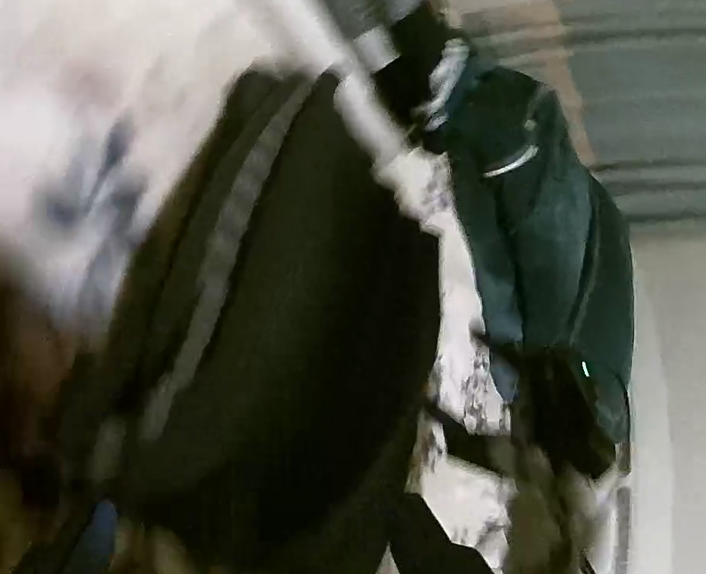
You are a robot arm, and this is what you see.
The 3D distance between the spot at (536, 394) and the spot at (635, 242) comes to 66.2 inches.
The 3D distance between the spot at (218, 58) and the spot at (48, 379) comes to 7.3 inches.
The 3D distance between the spot at (308, 22) and the spot at (420, 180) comes to 9.6 inches.
The distance between the camera and the spot at (48, 379) comes out to 4.8 inches.
